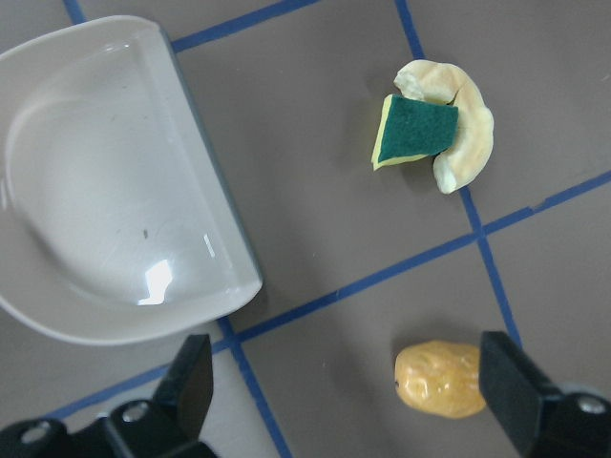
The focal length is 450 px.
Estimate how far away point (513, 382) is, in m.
0.12
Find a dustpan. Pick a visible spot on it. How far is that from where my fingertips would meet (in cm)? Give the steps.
Where the fingertips would meet: at (345, 336), depth ≈ 15.9 cm
Dustpan: at (105, 190), depth ≈ 35.0 cm
Forward = object depth - fingertip depth = 35.0 - 15.9 = 19.1 cm
Right of the fingertips ≈ -17.4 cm
Down from the fingertips ≈ -6.8 cm
Distance = √(forward² + right² + down²) = √(19.1² + (-17.4)² + (-6.8)²) = 26.7 cm
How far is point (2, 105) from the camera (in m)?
0.32
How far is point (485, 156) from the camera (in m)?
0.37
